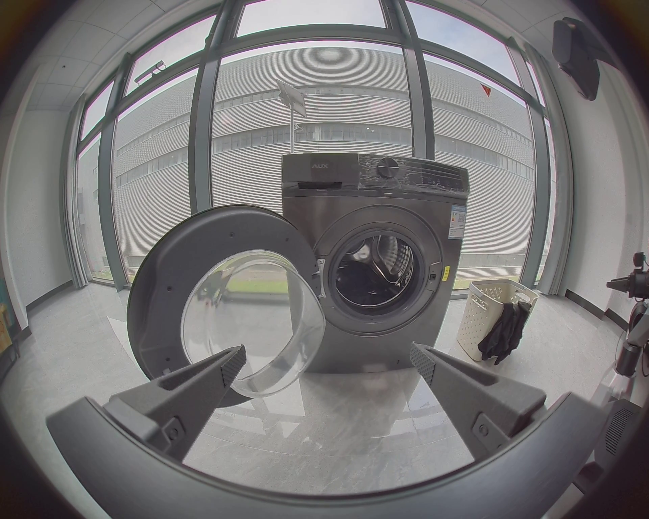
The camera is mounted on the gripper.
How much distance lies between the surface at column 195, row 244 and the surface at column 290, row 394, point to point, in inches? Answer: 26.5 in
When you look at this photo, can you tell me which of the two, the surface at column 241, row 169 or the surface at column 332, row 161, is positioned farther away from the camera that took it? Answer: the surface at column 241, row 169
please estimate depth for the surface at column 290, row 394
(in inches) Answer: 23.2 in
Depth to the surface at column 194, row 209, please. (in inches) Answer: 38.6 in
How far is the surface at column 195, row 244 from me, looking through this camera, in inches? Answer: 8.9 in
